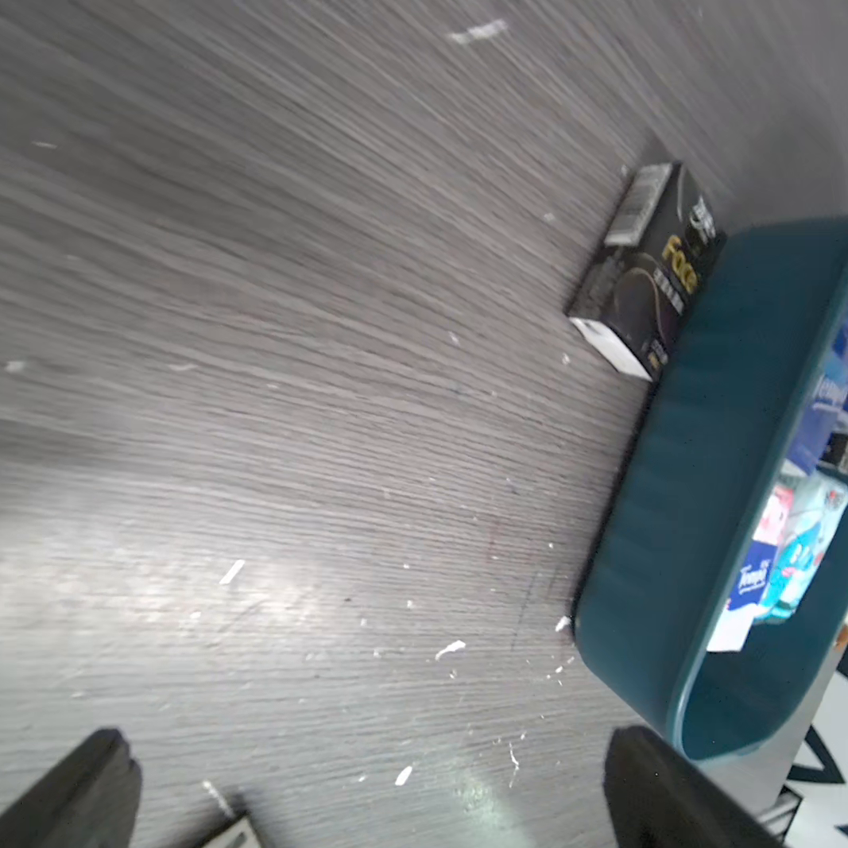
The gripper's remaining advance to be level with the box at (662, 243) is 5.8 in.
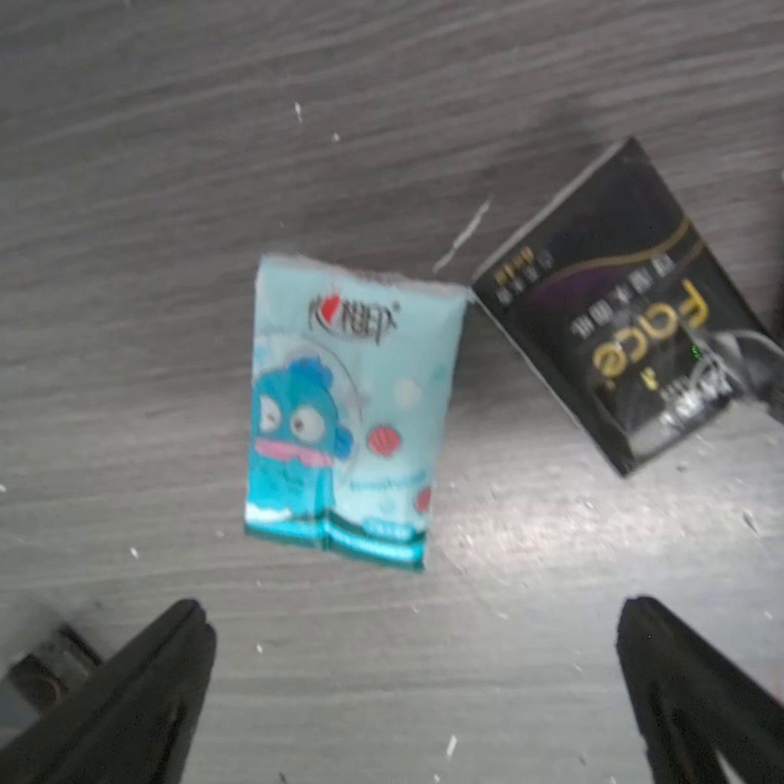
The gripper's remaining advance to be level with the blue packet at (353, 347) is 1.3 in.
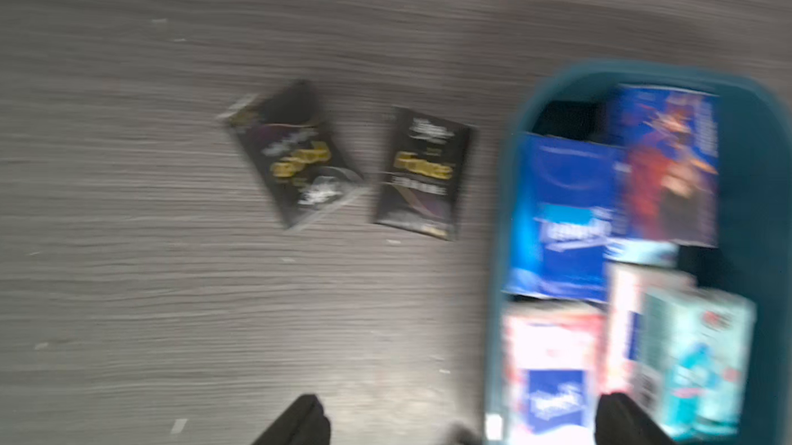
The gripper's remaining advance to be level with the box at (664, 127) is 4.8 in.
